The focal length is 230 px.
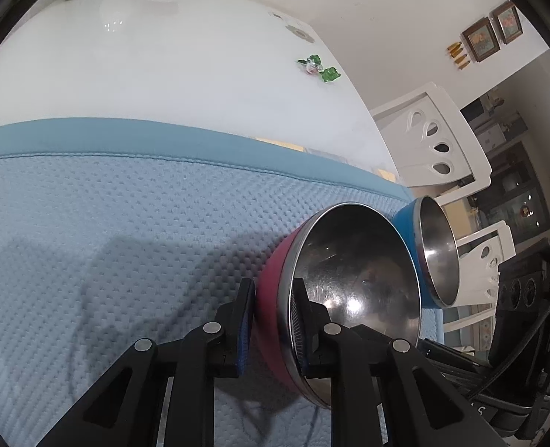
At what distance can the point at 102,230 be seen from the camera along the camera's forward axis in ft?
0.349

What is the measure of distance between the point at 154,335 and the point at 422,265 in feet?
0.654

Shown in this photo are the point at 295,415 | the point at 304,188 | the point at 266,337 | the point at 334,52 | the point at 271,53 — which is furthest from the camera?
the point at 334,52

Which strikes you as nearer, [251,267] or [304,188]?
[251,267]

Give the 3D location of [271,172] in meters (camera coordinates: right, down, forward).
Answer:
(-0.003, -0.042, 0.184)

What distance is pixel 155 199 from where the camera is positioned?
13.0 cm

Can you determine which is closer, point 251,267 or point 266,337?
point 266,337

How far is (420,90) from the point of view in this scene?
50.7cm

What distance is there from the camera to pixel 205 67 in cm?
20.9

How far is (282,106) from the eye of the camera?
24.4 centimetres

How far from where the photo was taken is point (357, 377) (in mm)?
51

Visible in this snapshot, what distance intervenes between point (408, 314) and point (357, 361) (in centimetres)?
10.3

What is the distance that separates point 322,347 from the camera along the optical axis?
70mm

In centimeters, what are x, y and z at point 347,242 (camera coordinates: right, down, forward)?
(4.9, 1.3, 14.8)

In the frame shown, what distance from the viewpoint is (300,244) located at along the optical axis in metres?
0.093

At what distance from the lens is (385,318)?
140mm

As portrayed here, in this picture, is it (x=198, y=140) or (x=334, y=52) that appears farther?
(x=334, y=52)

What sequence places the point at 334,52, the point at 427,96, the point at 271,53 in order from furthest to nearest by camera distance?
the point at 334,52 → the point at 427,96 → the point at 271,53

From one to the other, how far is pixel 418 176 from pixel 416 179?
1.1 cm

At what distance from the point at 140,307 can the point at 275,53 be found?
1.288ft

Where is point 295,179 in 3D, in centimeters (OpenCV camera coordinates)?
(1.8, -3.8, 19.4)

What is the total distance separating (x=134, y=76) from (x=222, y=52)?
132mm

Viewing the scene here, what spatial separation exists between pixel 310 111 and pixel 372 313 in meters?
0.248
